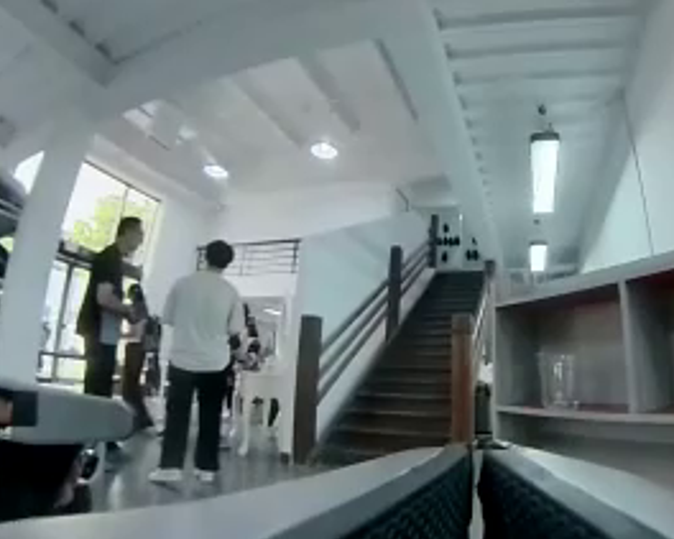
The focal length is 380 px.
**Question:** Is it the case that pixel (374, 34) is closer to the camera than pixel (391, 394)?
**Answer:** yes

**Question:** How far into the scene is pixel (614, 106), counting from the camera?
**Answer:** around 201 centimeters

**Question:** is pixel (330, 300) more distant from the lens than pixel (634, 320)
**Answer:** yes

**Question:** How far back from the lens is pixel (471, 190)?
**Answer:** around 321 centimeters

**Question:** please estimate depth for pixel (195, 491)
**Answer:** around 258 centimeters

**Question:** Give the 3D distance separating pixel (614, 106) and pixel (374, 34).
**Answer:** around 172 centimeters

